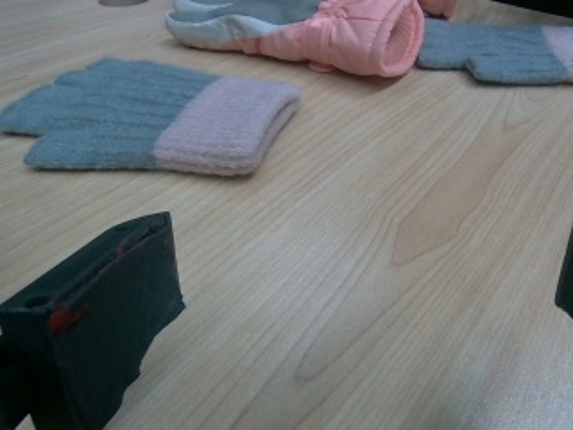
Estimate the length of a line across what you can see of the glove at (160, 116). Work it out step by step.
Real size: about 15.6 cm
Edge pixels: (4, 110), (285, 121)
Size in pixels = sqrt((285 - 4)^2 + (121 - 110)^2) = 281 px
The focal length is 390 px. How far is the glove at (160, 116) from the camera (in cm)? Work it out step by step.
Distance from the camera = focal length * real size / size in pixels = 390 * 15.6 / 281 = 21.7 cm
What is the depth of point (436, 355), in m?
0.128
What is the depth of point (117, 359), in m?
0.067
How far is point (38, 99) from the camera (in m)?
0.222
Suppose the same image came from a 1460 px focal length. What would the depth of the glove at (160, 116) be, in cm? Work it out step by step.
Distance from the camera = focal length * real size / size in pixels = 1460 * 15.6 / 281 = 81.1 cm
